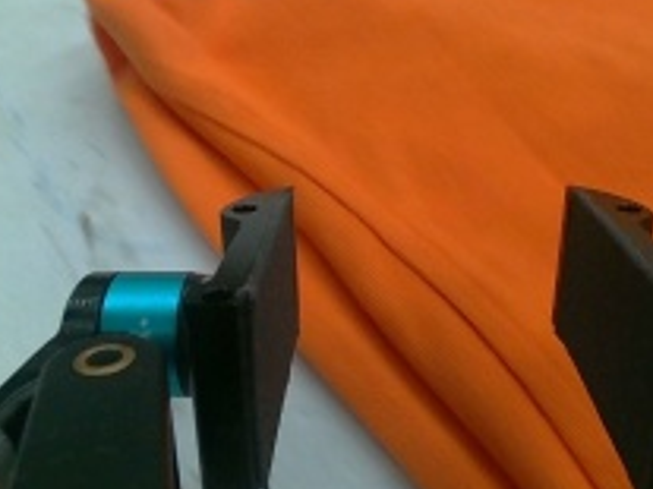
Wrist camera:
Operator: How long would a straight line from the spot at (389,200) to the spot at (329,285) be? Use centimetres. Round it.
Robot: 3 cm.
Operator: How long would a straight line from the spot at (231,187) to the spot at (417,465) be? Use centimetres. Round it.
Robot: 8 cm.
Operator: How long would a straight line from the spot at (235,153) to the spot at (512,219) be? Use centimetres. Round it.
Robot: 7 cm.
Operator: What's the depth of the spot at (389,200) in this frame? Use centimetres. Round it.
Robot: 17 cm.
Operator: Could you estimate how far the spot at (231,187) is from the camera? Use centimetres. Round it.
Robot: 18 cm.
